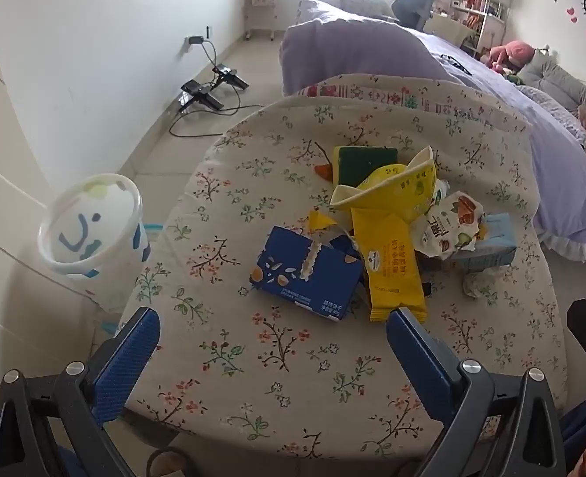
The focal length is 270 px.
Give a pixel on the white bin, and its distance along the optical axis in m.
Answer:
(91, 225), 0.386 m

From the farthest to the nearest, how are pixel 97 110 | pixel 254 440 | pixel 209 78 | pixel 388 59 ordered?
1. pixel 209 78
2. pixel 97 110
3. pixel 388 59
4. pixel 254 440

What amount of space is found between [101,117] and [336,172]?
0.680 meters

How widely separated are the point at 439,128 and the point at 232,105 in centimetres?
105.6

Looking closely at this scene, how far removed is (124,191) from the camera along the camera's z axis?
356 millimetres

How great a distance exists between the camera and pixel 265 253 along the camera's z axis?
23.8cm

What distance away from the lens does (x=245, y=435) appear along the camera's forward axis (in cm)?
17.0

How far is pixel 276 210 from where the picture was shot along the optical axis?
1.032 feet

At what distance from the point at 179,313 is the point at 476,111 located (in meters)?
0.485

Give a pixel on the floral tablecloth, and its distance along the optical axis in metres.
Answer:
[283,357], 0.215 metres

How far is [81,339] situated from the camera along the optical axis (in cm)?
40.4

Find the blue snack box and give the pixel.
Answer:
(306, 278)

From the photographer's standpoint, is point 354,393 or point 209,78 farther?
point 209,78

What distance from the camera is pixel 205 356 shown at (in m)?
0.206

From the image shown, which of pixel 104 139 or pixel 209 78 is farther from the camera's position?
pixel 209 78

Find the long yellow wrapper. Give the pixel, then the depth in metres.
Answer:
(389, 265), 0.241 metres

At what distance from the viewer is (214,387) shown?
0.191m

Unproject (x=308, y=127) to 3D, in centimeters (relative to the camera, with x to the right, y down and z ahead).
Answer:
(2.5, -16.4, 37.8)

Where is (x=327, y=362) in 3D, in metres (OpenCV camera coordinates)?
(0.031, 0.107, 0.215)

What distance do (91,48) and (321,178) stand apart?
0.694 meters

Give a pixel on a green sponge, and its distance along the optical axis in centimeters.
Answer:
[365,161], 31.6 centimeters

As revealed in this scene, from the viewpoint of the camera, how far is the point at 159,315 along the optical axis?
222 mm
